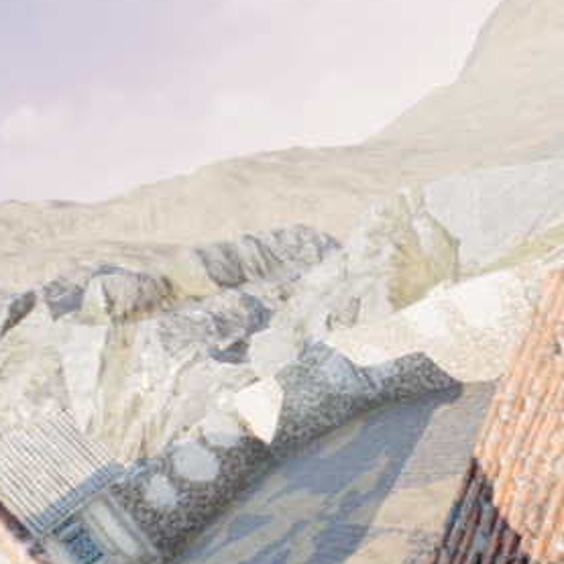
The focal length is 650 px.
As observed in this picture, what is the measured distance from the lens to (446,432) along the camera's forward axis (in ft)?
56.1

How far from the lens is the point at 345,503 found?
17.1 m

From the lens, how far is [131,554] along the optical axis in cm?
2229

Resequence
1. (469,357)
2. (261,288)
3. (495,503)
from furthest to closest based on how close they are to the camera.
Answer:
1. (261,288)
2. (469,357)
3. (495,503)

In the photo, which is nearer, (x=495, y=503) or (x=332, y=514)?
(x=495, y=503)

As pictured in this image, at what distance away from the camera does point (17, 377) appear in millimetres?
51056

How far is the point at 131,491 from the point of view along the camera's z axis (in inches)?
916

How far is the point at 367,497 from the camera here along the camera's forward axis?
54.1 ft

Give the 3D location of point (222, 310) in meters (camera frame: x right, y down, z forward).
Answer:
(-3.29, 1.97, 41.96)

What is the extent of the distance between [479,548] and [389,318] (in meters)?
16.8

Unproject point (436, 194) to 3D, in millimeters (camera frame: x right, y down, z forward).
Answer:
(6863, -3721, 27957)

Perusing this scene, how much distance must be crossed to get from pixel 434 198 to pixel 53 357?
109ft

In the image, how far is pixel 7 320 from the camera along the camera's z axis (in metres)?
57.0

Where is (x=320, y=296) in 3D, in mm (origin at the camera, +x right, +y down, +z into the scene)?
(2306, 882, 34925)

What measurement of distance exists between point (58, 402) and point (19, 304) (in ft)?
48.7

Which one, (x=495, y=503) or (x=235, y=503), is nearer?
(x=495, y=503)

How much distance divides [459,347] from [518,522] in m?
15.2

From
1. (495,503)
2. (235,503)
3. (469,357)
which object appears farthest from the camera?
(235,503)

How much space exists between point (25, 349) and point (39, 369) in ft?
11.5

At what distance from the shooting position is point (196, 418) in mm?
33318

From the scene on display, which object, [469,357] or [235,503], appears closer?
[469,357]

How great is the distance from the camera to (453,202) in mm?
25808

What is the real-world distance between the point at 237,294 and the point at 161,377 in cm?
878
